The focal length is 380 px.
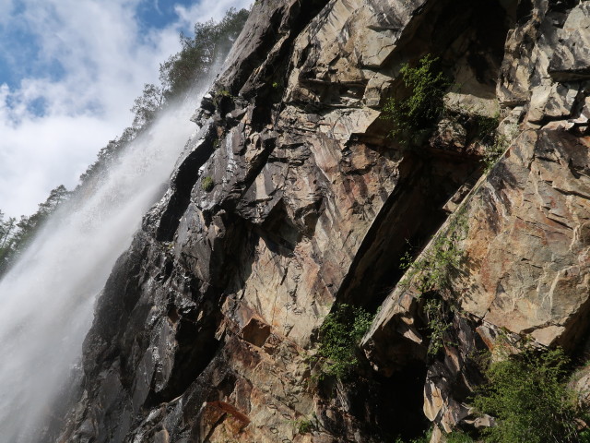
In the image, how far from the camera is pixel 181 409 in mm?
10266

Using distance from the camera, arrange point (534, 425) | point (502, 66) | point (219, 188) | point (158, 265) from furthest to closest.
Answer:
point (158, 265)
point (219, 188)
point (502, 66)
point (534, 425)

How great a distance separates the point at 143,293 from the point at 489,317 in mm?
11496

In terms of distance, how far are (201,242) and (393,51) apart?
24.1 ft

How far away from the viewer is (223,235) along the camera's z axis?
10961 millimetres

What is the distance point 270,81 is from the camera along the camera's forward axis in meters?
11.3

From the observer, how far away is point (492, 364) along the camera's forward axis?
6.01 m

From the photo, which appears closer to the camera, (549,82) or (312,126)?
(549,82)

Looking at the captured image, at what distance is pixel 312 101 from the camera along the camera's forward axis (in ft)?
32.2

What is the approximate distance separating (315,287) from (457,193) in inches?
152

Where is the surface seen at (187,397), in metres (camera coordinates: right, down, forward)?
(-2.93, 4.80, 10.32)

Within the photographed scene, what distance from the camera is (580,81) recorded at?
18.9ft

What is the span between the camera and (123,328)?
14367mm

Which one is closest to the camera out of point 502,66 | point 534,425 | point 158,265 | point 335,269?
point 534,425

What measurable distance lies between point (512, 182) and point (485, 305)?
6.89 ft

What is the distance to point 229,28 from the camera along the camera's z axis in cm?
2781

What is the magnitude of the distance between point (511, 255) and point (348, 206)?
3692mm

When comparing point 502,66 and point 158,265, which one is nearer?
point 502,66

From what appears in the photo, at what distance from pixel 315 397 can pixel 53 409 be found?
14278 millimetres

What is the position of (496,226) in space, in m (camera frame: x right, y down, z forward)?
(3.41, 0.09, 6.40)

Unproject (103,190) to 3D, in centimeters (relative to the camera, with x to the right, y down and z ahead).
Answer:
(-1330, -215, 2628)

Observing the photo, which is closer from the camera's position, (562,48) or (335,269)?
(562,48)

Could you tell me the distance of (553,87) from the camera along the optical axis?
6.09m
